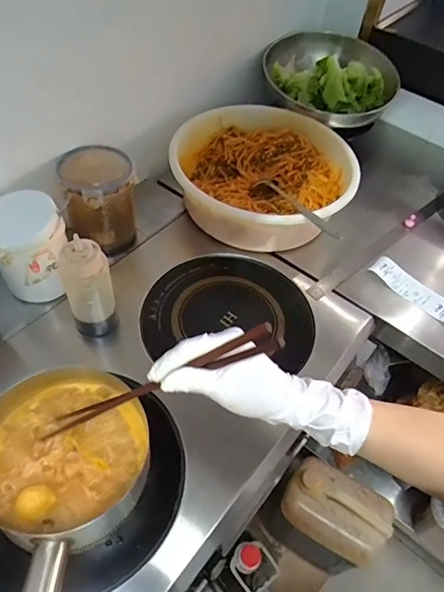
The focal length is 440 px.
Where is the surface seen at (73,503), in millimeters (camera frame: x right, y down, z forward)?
(-173, 242, 517)

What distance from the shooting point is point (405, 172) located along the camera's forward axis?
108.1cm

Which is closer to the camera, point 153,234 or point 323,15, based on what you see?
point 153,234

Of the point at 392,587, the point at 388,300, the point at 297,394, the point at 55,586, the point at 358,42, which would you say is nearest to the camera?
the point at 297,394

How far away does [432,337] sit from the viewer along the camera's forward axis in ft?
2.45

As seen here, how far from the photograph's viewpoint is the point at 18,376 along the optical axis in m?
0.78

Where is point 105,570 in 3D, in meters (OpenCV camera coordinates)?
(-0.132, 0.310, 0.502)

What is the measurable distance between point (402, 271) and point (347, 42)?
548 millimetres

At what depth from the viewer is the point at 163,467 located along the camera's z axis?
0.60m

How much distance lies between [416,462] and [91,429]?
389 millimetres

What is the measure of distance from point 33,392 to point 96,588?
24.7 centimetres

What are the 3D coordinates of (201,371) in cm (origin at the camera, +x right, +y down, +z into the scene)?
(-1.8, 6.6, 39.0)

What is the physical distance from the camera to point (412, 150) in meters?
1.08

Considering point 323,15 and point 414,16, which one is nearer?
point 323,15

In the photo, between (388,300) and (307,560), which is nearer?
(388,300)

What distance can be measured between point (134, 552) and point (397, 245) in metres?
0.69

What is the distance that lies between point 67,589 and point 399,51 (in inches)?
46.02

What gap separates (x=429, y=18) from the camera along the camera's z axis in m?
1.21

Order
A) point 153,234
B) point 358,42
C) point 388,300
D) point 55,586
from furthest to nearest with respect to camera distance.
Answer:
1. point 358,42
2. point 153,234
3. point 388,300
4. point 55,586

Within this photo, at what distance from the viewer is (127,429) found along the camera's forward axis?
0.58 metres

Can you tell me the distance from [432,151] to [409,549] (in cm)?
107.6

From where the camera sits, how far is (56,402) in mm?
598

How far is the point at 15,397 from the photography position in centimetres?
58.2
